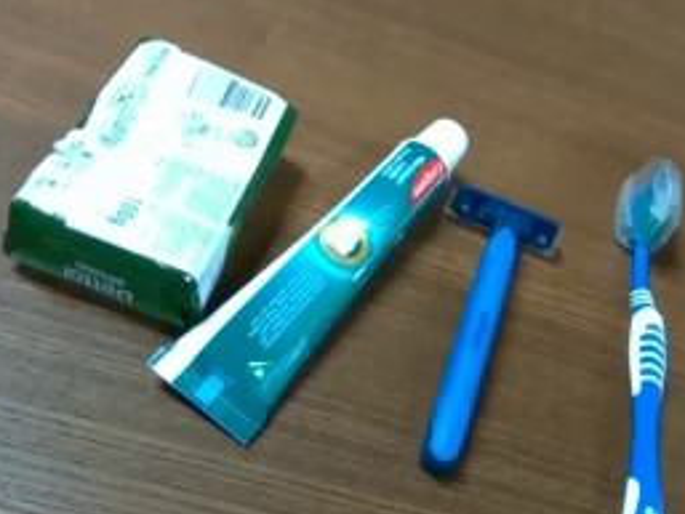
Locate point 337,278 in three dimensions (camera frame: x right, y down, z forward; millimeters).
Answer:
(-1, 7, 264)

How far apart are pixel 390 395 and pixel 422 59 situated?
0.173 meters

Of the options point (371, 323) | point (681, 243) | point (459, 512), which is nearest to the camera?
point (459, 512)

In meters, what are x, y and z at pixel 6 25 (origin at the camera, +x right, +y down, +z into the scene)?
(-0.116, -0.081, 0.325)

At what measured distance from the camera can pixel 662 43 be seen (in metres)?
0.438

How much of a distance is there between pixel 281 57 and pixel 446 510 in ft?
0.639

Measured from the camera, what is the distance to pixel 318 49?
0.361 m

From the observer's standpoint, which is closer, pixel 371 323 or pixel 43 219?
pixel 43 219

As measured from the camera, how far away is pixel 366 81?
356 mm

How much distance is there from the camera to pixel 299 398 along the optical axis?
9.88 inches

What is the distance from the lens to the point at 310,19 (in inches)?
14.70

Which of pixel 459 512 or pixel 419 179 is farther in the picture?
pixel 419 179

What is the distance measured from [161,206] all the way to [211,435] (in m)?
0.065

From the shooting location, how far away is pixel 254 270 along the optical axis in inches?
10.93

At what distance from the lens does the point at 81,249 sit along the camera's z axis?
24.4 centimetres

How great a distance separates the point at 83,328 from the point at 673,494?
7.22 inches

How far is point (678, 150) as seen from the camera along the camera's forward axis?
38.0cm

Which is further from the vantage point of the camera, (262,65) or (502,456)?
(262,65)

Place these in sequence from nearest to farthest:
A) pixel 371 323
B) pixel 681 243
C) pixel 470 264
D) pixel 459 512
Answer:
1. pixel 459 512
2. pixel 371 323
3. pixel 470 264
4. pixel 681 243

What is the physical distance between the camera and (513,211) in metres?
0.309

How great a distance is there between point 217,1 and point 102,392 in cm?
18.9

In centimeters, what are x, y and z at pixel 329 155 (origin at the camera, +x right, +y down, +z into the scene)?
(-0.4, -3.6, 32.1)

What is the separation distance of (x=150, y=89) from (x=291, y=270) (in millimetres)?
73
